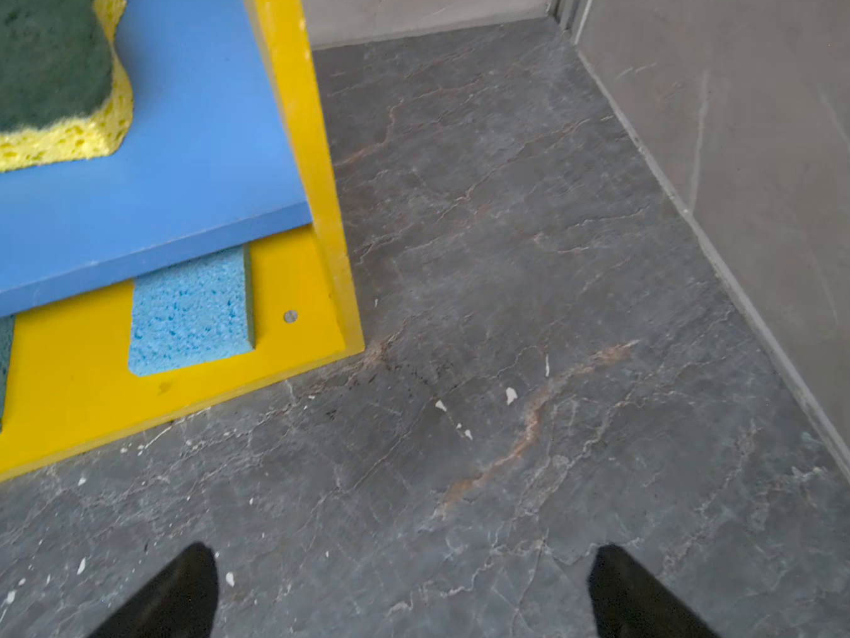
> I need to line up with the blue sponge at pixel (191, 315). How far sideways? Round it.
Left by 15 centimetres.
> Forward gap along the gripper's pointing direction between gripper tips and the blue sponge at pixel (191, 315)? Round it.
19 centimetres.
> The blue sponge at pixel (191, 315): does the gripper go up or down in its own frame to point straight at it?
Down.
